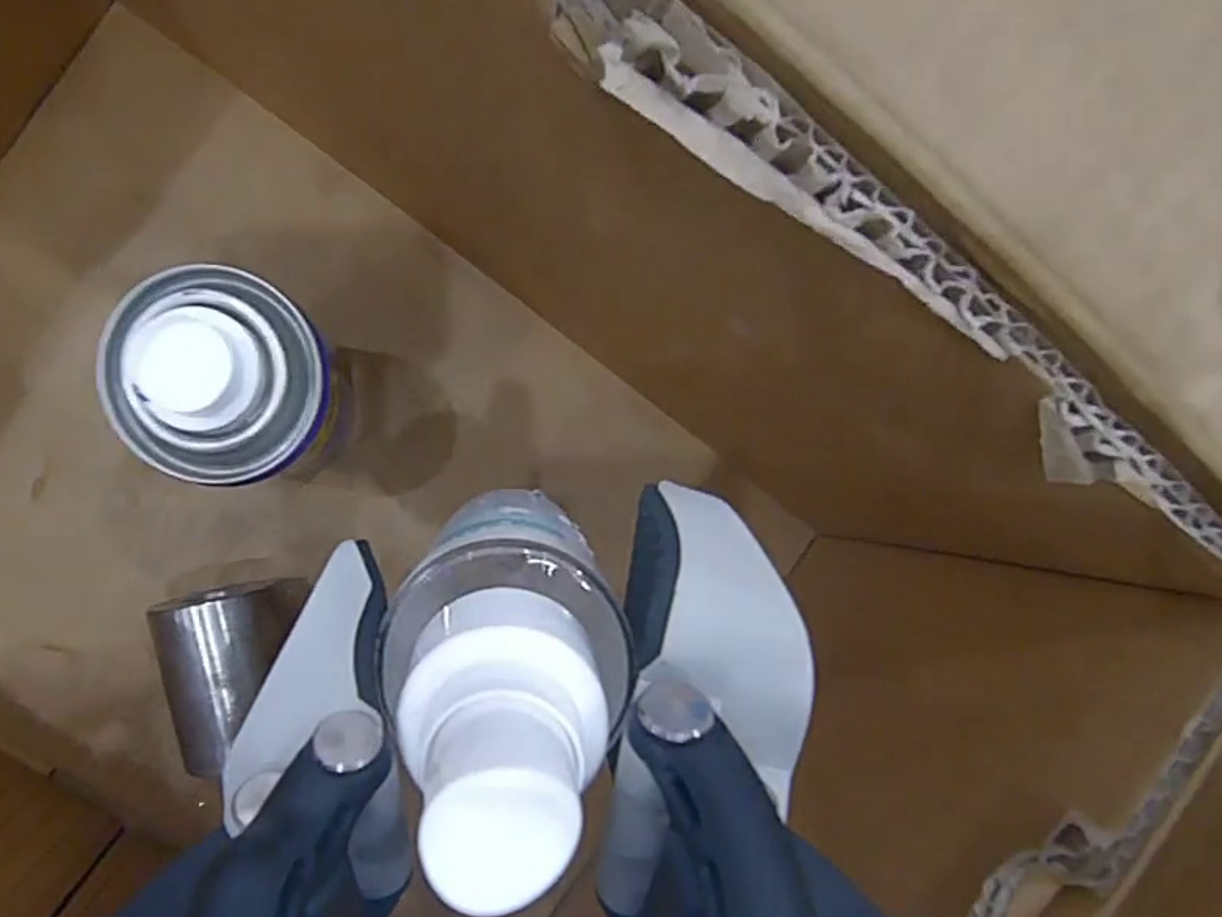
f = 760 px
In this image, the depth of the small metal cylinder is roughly 21.6 centimeters.
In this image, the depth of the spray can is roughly 13.8 centimeters.
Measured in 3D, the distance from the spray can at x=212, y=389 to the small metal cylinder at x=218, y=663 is 10.7 centimeters.
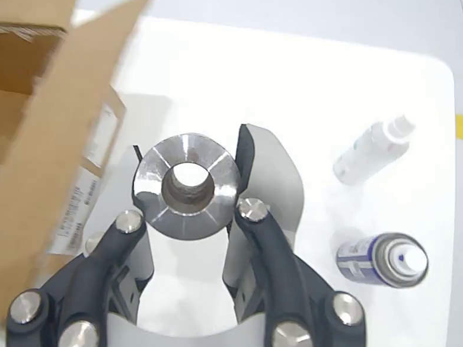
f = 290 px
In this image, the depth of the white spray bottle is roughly 26.4 centimeters.
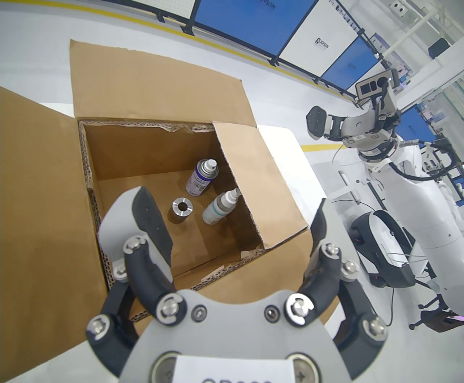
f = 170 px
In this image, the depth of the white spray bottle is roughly 32.9 centimeters.
